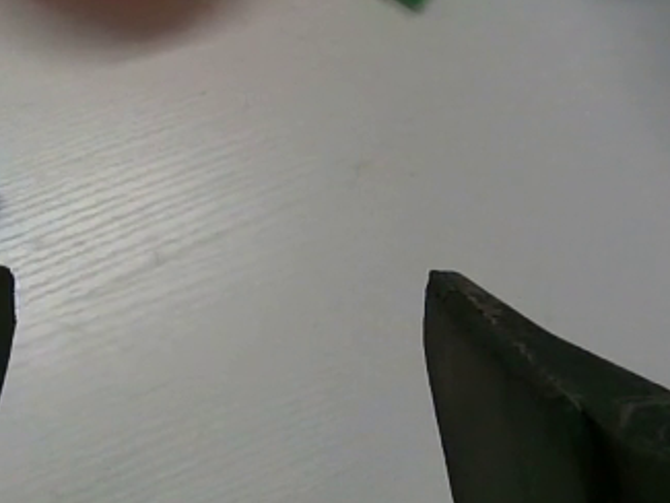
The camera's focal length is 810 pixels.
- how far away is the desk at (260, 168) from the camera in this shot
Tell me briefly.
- The camera is separated from the desk at (260, 168) by 0.356 m.
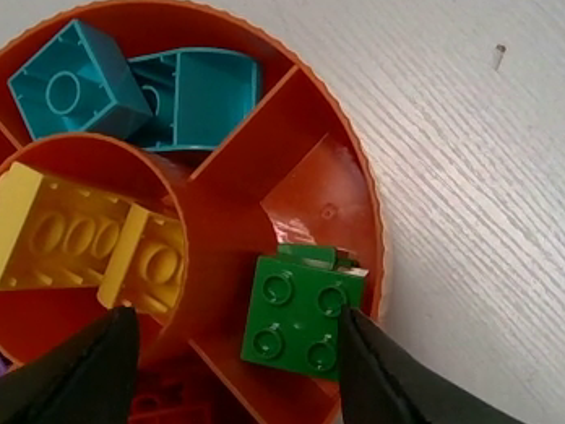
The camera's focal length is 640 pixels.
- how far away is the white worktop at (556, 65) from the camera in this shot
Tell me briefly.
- The camera is separated from the white worktop at (556, 65) by 0.248 m.
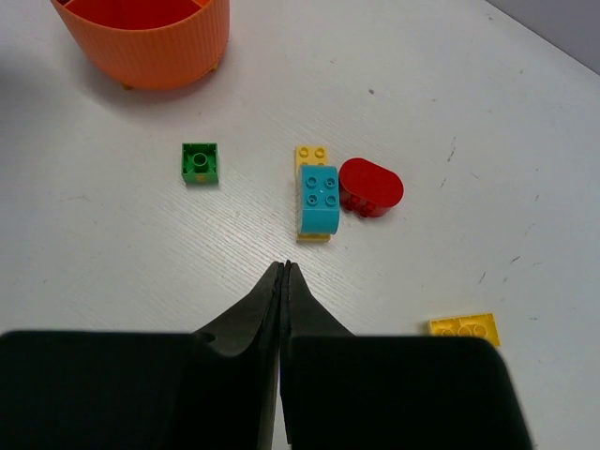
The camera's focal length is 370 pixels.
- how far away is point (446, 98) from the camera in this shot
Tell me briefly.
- The camera is separated from point (446, 98) by 0.418 m.
